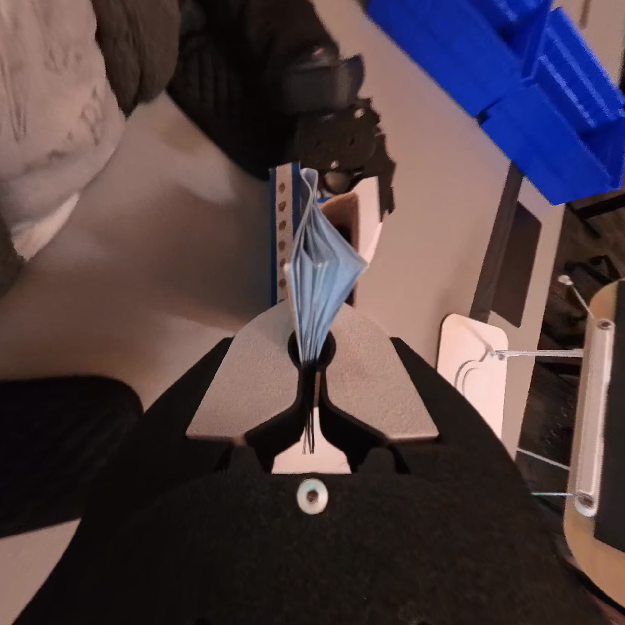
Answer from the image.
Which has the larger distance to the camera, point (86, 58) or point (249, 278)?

point (249, 278)

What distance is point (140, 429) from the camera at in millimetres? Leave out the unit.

65

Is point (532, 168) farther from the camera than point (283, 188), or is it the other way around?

point (532, 168)

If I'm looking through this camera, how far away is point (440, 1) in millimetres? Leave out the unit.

378

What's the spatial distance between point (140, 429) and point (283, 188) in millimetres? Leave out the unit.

176

